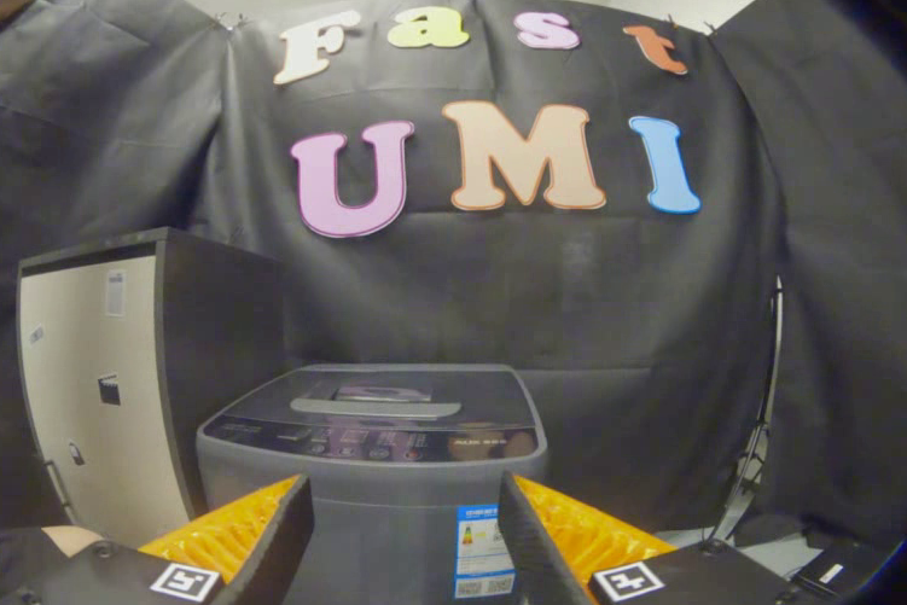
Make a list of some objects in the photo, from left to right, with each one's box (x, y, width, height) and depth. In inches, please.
white and black cabinet: [17, 228, 268, 318], 13.6 in
colorful letter cutout: [291, 121, 123, 117], 32.9 in
colorful letter cutout: [442, 101, 164, 109], 28.8 in
colorful letter cutout: [629, 116, 73, 98], 28.4 in

